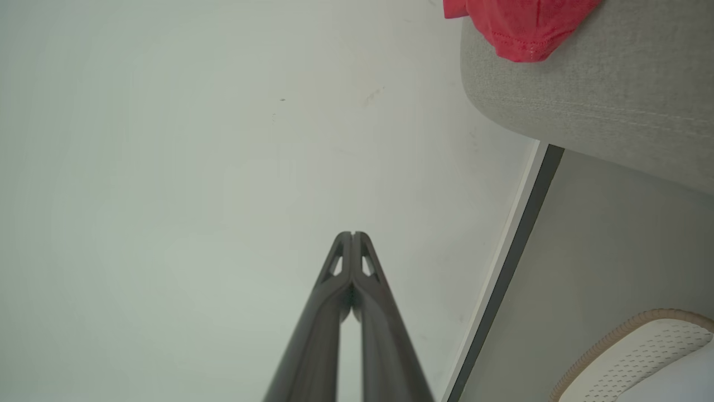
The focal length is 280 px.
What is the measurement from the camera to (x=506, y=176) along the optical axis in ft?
1.959

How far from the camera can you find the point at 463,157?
0.574m

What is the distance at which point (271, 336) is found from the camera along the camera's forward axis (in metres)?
0.756

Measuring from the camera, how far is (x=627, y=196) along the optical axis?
44.2 centimetres

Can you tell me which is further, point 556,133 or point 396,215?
point 396,215

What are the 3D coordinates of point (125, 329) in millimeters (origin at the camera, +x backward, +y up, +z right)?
(-713, -298, -601)

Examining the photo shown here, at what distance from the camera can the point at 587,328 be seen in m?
0.499

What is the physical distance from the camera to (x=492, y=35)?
0.664ft

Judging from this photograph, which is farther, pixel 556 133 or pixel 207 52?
pixel 207 52

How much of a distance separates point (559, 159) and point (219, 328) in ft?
3.044

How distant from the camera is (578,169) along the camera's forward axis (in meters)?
0.545

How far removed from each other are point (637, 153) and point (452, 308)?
0.650m

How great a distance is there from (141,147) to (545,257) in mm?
897

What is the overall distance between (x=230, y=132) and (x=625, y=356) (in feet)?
2.350

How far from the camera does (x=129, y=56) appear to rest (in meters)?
0.467

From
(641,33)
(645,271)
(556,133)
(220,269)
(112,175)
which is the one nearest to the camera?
(641,33)

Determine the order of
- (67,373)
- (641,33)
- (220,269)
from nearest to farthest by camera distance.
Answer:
(641,33) → (220,269) → (67,373)

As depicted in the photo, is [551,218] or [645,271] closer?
[645,271]

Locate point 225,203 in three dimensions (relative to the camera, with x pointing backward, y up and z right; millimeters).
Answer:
(-590, 32, -270)

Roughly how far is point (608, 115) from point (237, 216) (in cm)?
60.6

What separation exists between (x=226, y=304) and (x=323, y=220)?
0.345m

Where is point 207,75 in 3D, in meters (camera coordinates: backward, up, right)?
(-0.488, 0.256, -0.256)

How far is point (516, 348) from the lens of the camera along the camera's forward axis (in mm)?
692
